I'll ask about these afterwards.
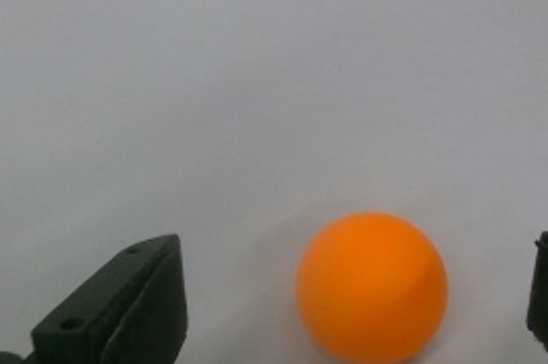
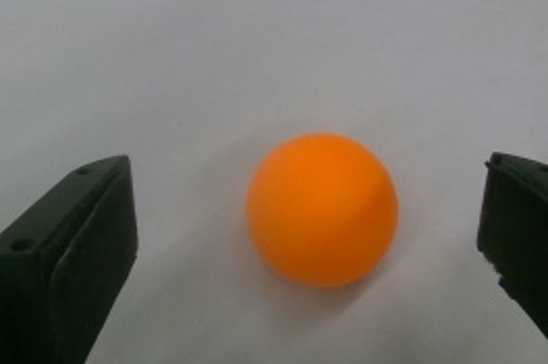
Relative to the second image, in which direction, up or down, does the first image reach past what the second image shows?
up
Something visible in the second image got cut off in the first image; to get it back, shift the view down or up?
down
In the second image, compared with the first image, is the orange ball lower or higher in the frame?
higher
